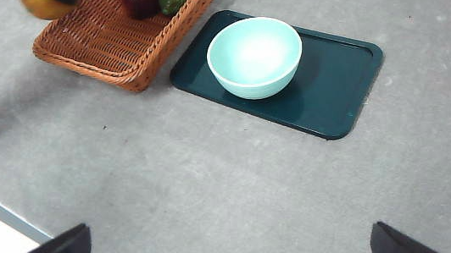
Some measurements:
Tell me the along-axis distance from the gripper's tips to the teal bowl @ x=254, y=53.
About 43.5 cm
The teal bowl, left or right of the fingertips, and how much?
Right 3.3 cm
